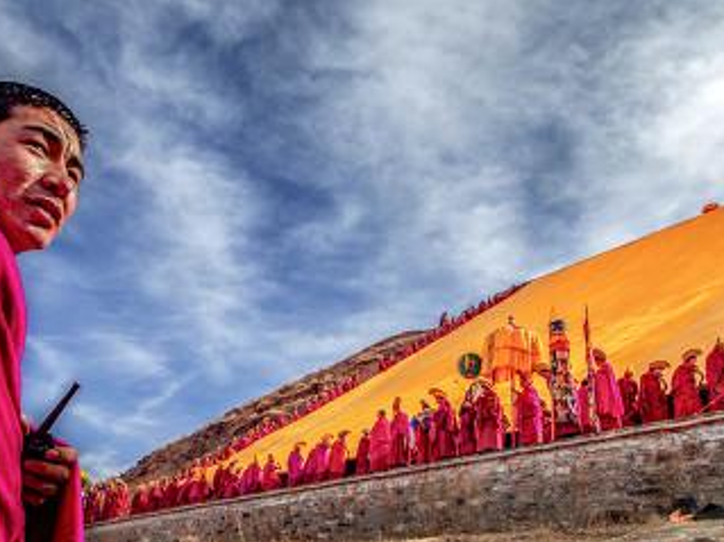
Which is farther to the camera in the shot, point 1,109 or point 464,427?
point 464,427

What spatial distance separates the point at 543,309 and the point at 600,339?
753cm

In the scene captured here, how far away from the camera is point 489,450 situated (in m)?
11.1

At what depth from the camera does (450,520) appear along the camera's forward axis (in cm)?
1080

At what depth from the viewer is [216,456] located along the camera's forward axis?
24553 millimetres

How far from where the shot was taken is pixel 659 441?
362 inches

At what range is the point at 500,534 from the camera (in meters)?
9.66

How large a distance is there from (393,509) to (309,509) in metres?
2.01

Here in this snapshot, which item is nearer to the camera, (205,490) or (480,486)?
(480,486)

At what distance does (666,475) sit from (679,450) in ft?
1.15

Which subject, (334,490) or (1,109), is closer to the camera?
(1,109)

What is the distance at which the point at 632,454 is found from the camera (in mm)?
9339

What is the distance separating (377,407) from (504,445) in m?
11.1

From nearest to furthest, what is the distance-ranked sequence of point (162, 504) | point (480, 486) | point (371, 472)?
1. point (480, 486)
2. point (371, 472)
3. point (162, 504)

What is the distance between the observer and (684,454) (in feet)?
29.3

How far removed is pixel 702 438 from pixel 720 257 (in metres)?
15.6

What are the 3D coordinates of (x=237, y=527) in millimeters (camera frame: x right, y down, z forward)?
(-2547, 5234, 14331)

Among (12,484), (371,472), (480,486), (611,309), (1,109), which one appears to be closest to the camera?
(12,484)

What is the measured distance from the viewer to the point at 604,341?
1932cm

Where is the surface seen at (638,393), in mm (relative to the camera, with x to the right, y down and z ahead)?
(4111, 1846, 10819)

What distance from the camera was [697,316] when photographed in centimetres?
1733

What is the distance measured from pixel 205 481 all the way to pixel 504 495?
29.7ft

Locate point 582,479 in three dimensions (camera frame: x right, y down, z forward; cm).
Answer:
(293, 281, 963)
